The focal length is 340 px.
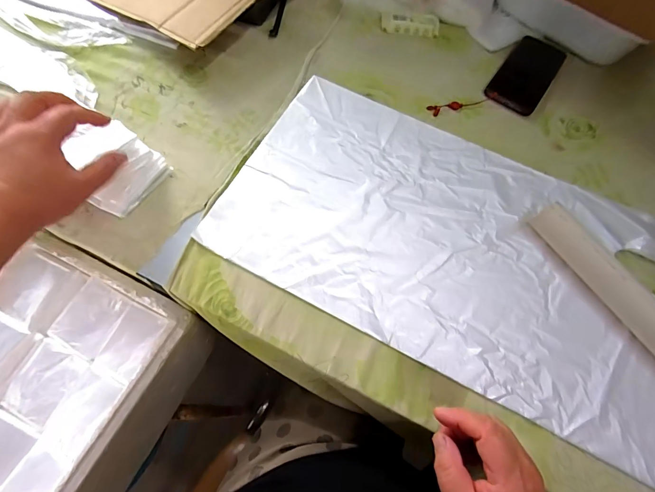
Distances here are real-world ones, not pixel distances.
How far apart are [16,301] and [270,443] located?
1.241 feet

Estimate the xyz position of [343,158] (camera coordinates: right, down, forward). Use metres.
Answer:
(0.021, -0.117, 0.459)

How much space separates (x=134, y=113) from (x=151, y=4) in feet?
0.63

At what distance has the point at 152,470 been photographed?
853 mm

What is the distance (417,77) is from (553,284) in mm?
354

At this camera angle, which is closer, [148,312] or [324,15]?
[148,312]

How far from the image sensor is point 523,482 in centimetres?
25.7

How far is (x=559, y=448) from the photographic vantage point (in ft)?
1.09

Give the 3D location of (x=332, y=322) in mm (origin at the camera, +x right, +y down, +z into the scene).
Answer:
(5, 85, 376)

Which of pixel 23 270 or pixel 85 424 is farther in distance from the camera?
pixel 23 270

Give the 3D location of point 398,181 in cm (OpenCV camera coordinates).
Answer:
(9.3, -8.5, 44.5)

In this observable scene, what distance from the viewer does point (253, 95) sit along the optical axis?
49.6 cm

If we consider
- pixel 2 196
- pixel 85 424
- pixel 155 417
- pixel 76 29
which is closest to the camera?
pixel 2 196

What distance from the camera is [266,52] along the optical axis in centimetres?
53.0

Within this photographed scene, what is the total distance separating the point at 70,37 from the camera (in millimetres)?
527

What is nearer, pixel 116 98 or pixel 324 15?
pixel 116 98

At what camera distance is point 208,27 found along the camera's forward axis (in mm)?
477

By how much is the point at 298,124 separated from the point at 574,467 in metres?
0.50

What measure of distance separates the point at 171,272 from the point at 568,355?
17.68 inches

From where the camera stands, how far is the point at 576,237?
389mm

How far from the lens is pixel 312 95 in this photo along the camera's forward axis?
495 millimetres

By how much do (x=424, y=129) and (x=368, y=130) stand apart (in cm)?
7.8

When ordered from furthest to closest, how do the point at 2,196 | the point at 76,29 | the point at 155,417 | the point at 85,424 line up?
the point at 76,29, the point at 155,417, the point at 85,424, the point at 2,196
